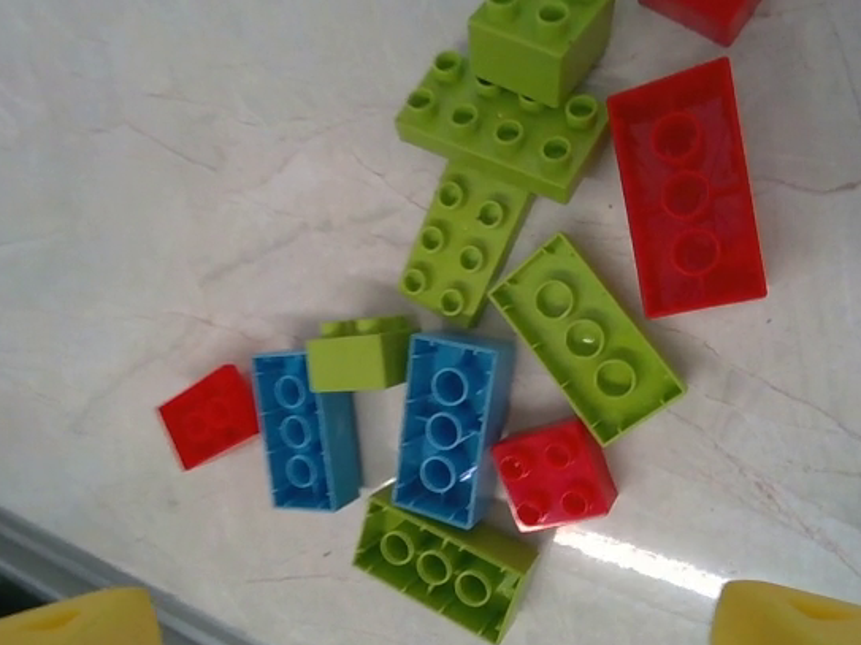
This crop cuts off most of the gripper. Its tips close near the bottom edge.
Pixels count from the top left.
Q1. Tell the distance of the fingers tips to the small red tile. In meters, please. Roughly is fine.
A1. approx 0.20 m

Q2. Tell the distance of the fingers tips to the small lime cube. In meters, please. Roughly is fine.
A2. approx 0.13 m

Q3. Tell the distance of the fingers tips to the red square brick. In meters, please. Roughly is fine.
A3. approx 0.12 m

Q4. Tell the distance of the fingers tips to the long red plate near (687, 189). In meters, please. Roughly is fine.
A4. approx 0.14 m

